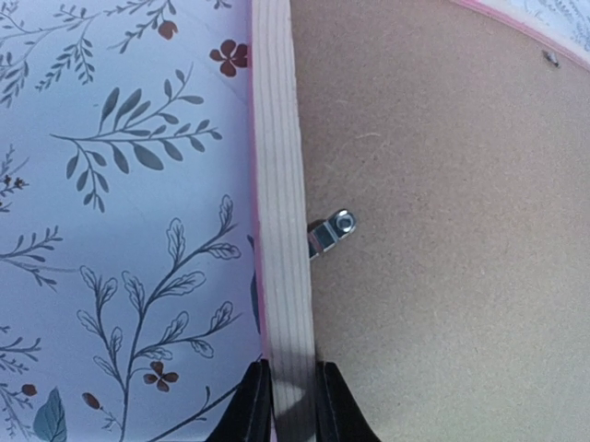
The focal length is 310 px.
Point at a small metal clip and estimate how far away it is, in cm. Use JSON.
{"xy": [338, 226], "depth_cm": 11.4}
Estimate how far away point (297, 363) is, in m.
0.097
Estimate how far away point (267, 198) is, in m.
0.106
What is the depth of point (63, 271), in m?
0.093
